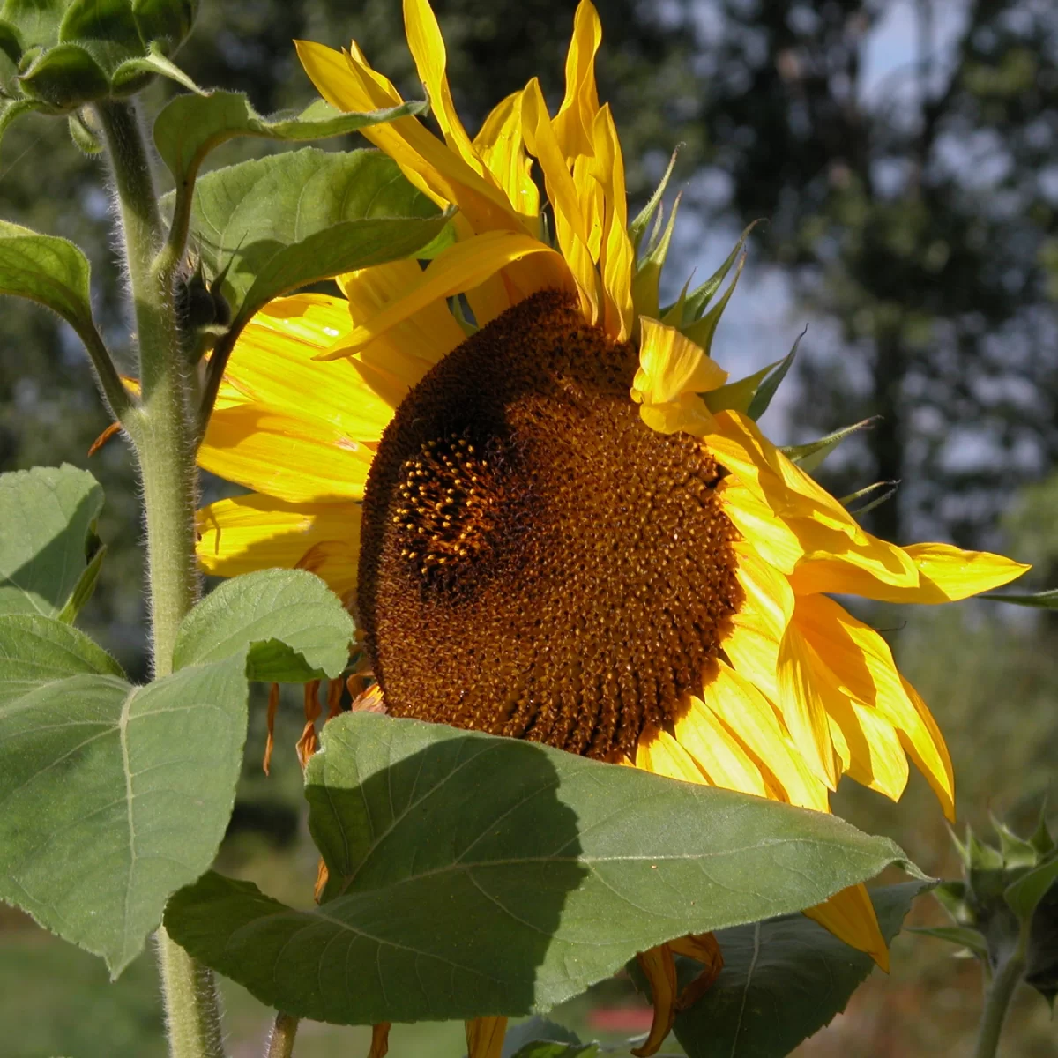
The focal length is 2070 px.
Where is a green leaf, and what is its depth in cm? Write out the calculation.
Position in the image: (503, 877)
Edges: (165, 920), (895, 845)
Size in the image = √((895 − 165)² + (920 − 845)²) = 734 px
Physical size ≈ 18.0 cm
Depth = focal length × physical size ÷ size in the image = 2070 × 18.0 ÷ 734 = 50.8 cm
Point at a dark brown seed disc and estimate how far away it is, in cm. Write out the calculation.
Position in the image: (541, 541)
Edges: (510, 310), (573, 751)
Size in the image = √((573 − 510)² + (751 − 310)²) = 445 px
Physical size ≈ 14.0 cm
Depth = focal length × physical size ÷ size in the image = 2070 × 14.0 ÷ 445 = 65.1 cm
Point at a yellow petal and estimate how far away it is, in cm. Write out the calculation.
Position in the image: (443, 282)
Edges: (321, 356), (528, 236)
Size in the image = √((528 − 321)² + (356 − 236)²) = 239 px
Physical size ≈ 7.0 cm
Depth = focal length × physical size ÷ size in the image = 2070 × 7.0 ÷ 239 = 60.6 cm
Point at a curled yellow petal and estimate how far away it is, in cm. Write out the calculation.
Position in the image: (853, 922)
Edges: (829, 898), (888, 957)
Size in the image = √((888 − 829)² + (957 − 898)²) = 83 px
Physical size ≈ 2.4 cm
Depth = focal length × physical size ÷ size in the image = 2070 × 2.4 ÷ 83 = 59.9 cm
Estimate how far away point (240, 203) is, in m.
0.58
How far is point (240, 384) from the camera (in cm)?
72.7
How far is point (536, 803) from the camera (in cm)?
51.5
